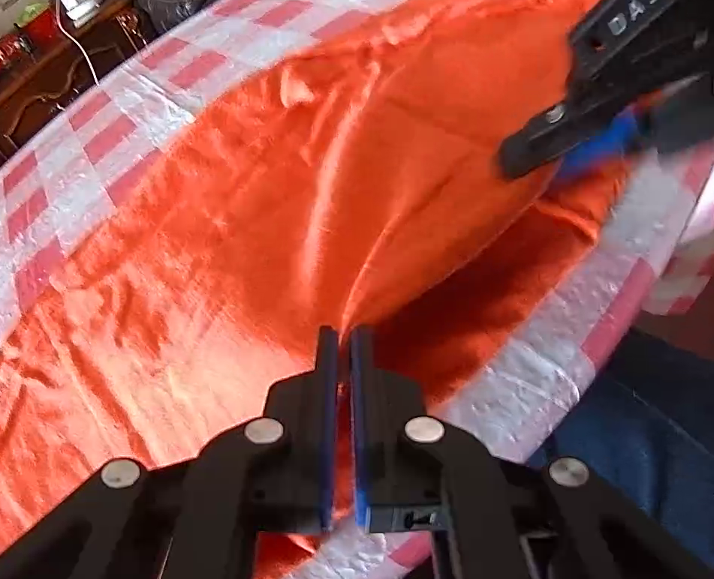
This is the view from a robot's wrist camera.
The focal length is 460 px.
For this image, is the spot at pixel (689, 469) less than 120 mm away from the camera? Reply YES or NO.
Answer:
NO
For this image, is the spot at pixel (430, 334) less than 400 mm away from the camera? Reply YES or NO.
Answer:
YES
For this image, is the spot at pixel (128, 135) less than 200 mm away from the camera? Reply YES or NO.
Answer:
NO
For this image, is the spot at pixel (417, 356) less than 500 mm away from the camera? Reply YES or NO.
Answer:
YES
